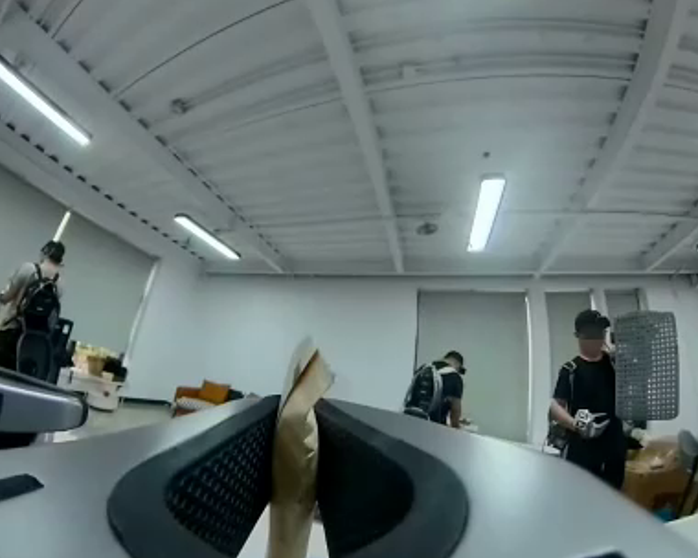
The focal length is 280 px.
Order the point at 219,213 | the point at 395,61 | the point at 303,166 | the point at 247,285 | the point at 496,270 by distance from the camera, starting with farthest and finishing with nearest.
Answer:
the point at 247,285 → the point at 496,270 → the point at 219,213 → the point at 303,166 → the point at 395,61

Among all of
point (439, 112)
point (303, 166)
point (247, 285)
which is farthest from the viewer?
point (247, 285)

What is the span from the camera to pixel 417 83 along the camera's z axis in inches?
63.43

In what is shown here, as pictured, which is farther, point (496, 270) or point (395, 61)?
point (496, 270)

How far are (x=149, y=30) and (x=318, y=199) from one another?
219.9 centimetres

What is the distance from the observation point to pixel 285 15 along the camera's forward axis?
3.901 ft

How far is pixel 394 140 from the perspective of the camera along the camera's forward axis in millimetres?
2122

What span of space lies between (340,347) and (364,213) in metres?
2.097

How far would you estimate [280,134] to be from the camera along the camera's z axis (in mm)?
2105

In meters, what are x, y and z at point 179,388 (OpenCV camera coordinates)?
(-2.677, 1.838, 3.820)

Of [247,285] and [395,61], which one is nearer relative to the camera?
[395,61]

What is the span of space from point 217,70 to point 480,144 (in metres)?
2.083

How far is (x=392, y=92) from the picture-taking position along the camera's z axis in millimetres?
1698

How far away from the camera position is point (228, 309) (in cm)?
477.9

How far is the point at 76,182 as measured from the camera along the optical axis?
2.556m

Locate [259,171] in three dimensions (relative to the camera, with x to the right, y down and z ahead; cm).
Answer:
(-87.4, -108.6, 255.4)

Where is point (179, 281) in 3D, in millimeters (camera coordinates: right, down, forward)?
(-3123, 86, 4516)

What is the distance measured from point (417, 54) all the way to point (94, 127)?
3035 mm

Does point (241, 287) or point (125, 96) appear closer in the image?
point (125, 96)

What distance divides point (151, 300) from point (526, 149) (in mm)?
5426

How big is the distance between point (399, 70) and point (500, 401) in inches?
155.53

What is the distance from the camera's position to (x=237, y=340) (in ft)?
14.842

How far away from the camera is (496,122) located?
1.832 metres
